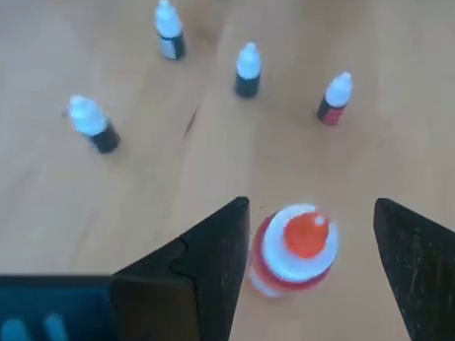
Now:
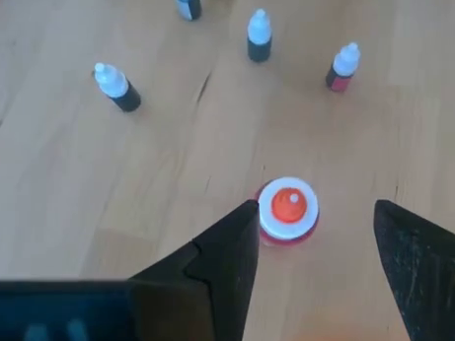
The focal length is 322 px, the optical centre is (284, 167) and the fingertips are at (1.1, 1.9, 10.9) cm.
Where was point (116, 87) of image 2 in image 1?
[94, 123]
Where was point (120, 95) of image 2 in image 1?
[98, 132]
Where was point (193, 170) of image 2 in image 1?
[181, 211]
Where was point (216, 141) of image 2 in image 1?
[205, 179]
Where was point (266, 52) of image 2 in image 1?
[256, 87]
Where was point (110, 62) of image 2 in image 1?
[87, 96]
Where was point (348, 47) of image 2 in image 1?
[341, 78]
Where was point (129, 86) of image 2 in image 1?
[108, 123]
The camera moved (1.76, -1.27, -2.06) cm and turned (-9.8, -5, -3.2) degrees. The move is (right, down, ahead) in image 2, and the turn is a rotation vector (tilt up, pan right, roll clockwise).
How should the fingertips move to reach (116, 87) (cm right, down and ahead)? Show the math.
Same point in image 1: (94, 123)
Lens distortion: small
With the camera's turn undone = (94, 123) rotated by (9.8, 5, 3.2) degrees = (128, 59)
Shift in y = 59 - 87 = -28 px
Pixels from centre = 59 - 167 = -108 px
Depth = (focal length * move down - pixels from centre * move ahead) / shift = (322 * (-1.27) - (-108) * (-2.06)) / (-28) = (-408.94 - 222.48) / (-28) = -631.42 / (-28) = 22.6 cm
Right of the camera = (x - centre x) * depth / focal length = (116 - 284) * 22.6 / 322 = -11.8 cm
Down from the camera = (y - centre y) * depth / focal length = (87 - 167) * 22.6 / 322 = -5.6 cm
Offset = (right, down, depth) - fingertips = (-11.8, -5.6, 22.6) - (1.1, 1.9, 10.9) = (-12.9, -7.5, 11.7) cm
Would closing now pinch that exact spot? no
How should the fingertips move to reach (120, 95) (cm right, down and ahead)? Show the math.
Same point in image 1: (98, 132)
Lens distortion: small
With the camera's turn undone = (98, 132) rotated by (9.8, 5, 3.2) degrees = (132, 68)
Shift in y = 68 - 95 = -27 px
Pixels from centre = 68 - 167 = -99 px
Depth = (focal length * move down - pixels from centre * move ahead) / shift = (322 * (-1.27) - (-99) * (-2.06)) / (-27) = (-408.94 - 203.94) / (-27) = -612.88 / (-27) = 22.7 cm
Right of the camera = (x - centre x) * depth / focal length = (120 - 284) * 22.7 / 322 = -11.6 cm
Down from the camera = (y - centre y) * depth / focal length = (95 - 167) * 22.7 / 322 = -5.1 cm
Offset = (right, down, depth) - fingertips = (-11.6, -5.1, 22.7) - (1.1, 1.9, 10.9) = (-12.7, -7.0, 11.8) cm
Would closing now pinch that exact spot? no
